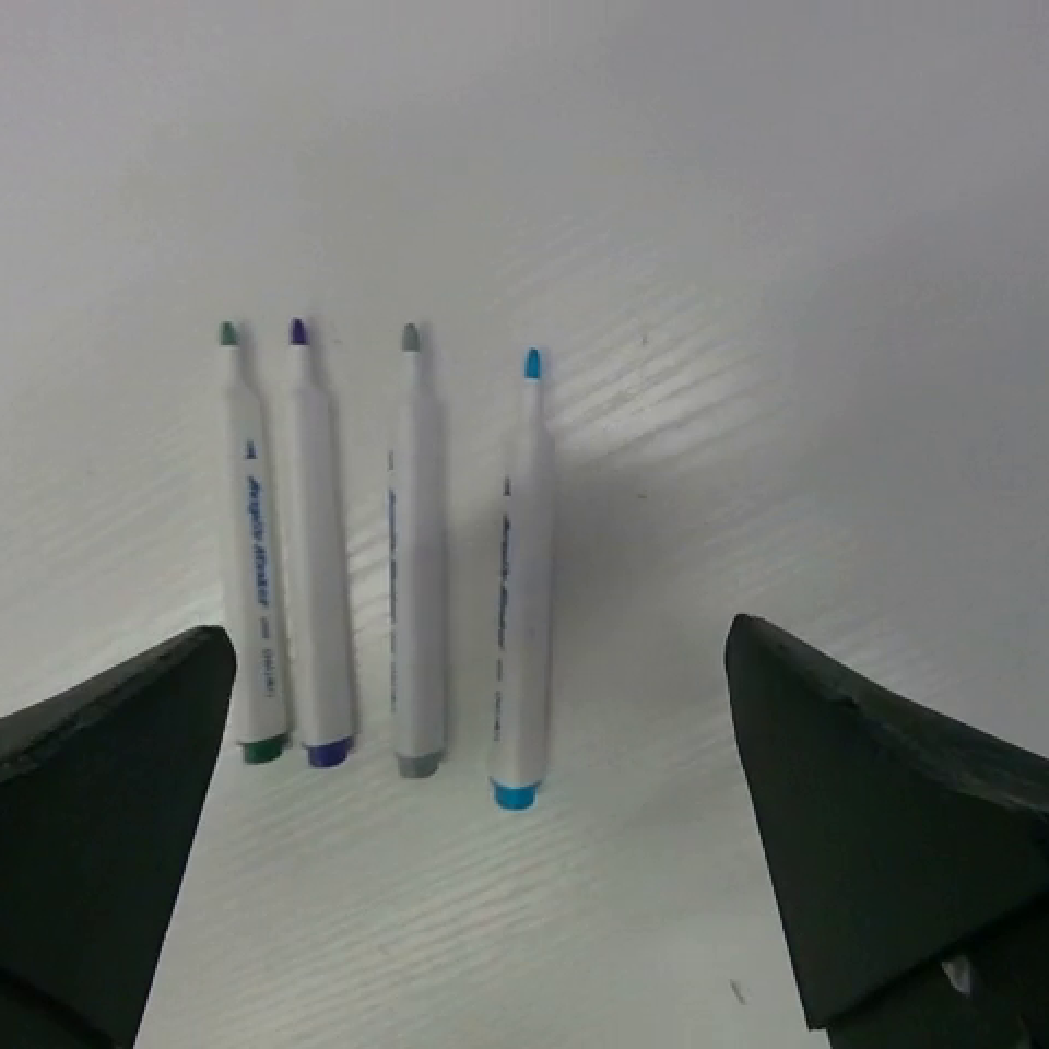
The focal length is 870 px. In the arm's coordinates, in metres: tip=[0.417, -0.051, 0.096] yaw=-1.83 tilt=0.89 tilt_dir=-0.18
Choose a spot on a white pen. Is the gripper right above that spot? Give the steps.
White pen: at (529, 486)
Spot straight below the gripper: (513, 612)
Offset right in the picture ~ 0.005 m
Offset up in the picture ~ 0.031 m
Picture right, in the arm's axes = (cos(yaw), sin(yaw)) = (cos(-1.83), sin(-1.83)) = (-0.256, -0.967)
Picture up, in the arm's axes = (-sin(yaw), cos(yaw)) = (0.967, -0.256)
Move = offset right * picture right + offset up * picture up = 0.005 * (-0.256, -0.967) + 0.031 * (0.967, -0.256) = (0.029, -0.013) m
Target = tip + move = (0.417, -0.051) + (0.029, -0.013) = (0.446, -0.064) m
Length of the move = sqrt(0.029**2 + (-0.013)**2) = 0.032 m
Lined up (within 0.02 m)? 0.032 >= 0.02, so no
